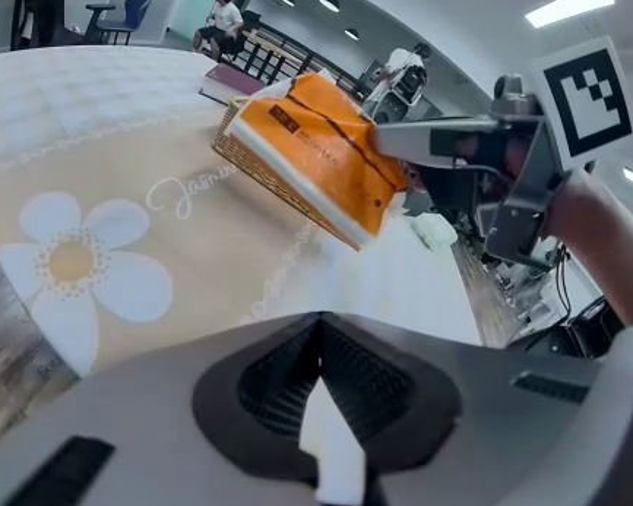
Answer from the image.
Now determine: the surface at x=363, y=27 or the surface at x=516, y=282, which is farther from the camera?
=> The surface at x=516, y=282.
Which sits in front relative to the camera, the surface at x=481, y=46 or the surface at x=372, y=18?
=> The surface at x=481, y=46 is closer.
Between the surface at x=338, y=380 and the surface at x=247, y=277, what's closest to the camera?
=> Going with the surface at x=338, y=380.
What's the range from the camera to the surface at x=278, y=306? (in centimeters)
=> About 24 cm.
